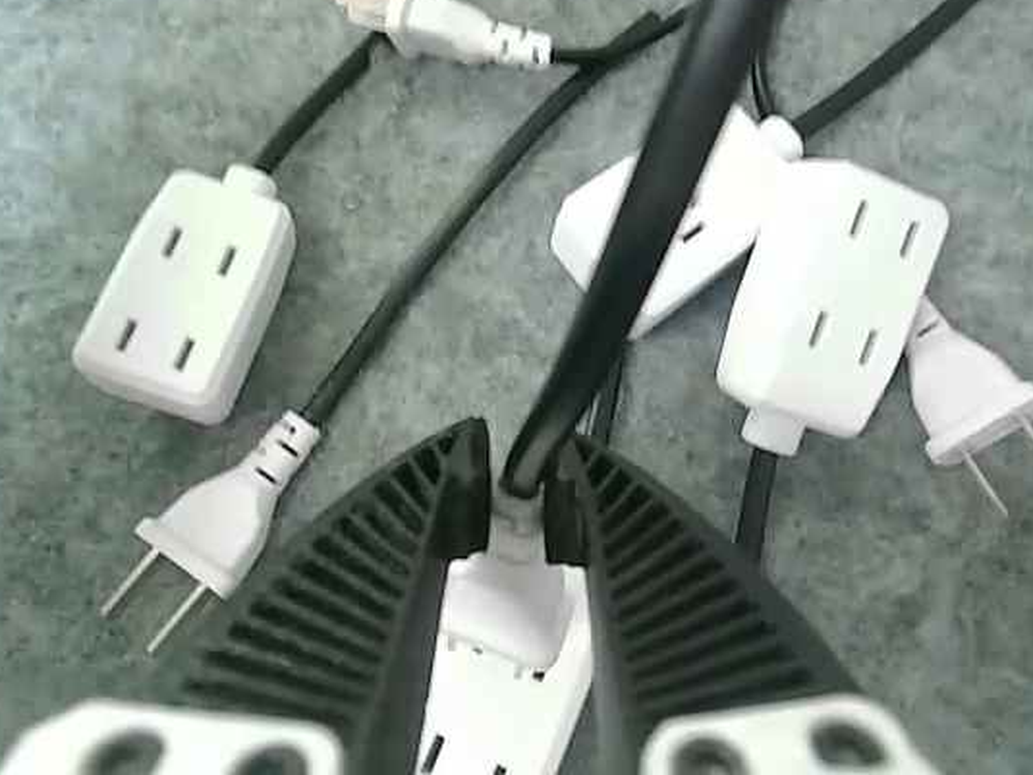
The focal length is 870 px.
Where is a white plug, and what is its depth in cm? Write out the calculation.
Location: (170, 335)
Edges: (141, 403), (248, 167)
Span in the image = √((248 - 141)² + (403 - 167)²) = 259 px
Physical span ≈ 5.8 cm
Distance from the camera = focal length · physical span / span in the image = 870 · 5.8 / 259 = 19.5 cm
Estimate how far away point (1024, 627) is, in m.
0.171
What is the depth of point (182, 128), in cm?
22.2
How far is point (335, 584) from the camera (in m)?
0.096
